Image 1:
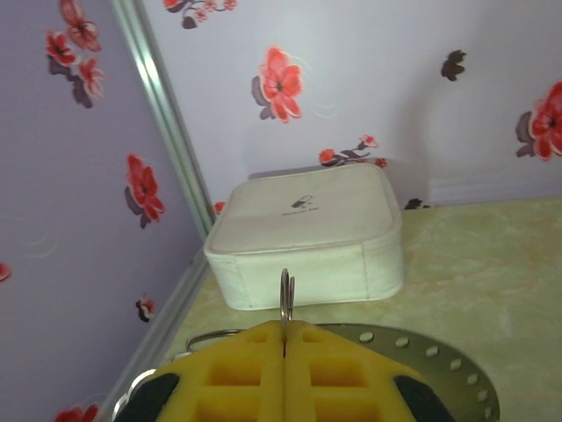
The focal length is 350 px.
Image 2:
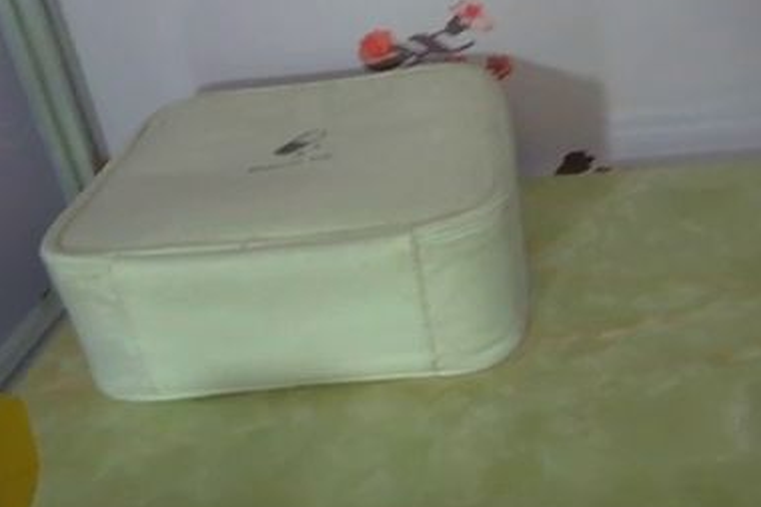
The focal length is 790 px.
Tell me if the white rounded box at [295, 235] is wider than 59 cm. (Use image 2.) No
